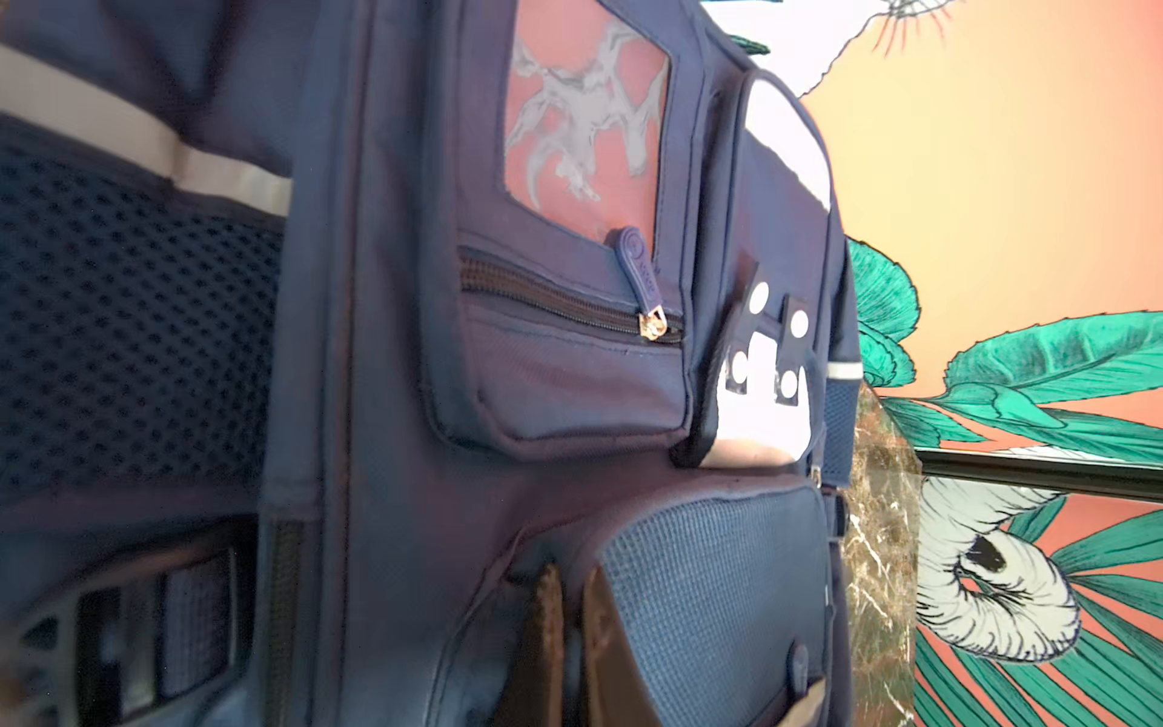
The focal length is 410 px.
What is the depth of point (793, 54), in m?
0.262
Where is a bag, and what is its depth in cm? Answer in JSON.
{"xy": [458, 251], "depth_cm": 10.5}
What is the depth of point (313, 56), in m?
0.089
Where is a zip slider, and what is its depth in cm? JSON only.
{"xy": [632, 251], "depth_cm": 14.6}
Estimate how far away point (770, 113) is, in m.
0.212
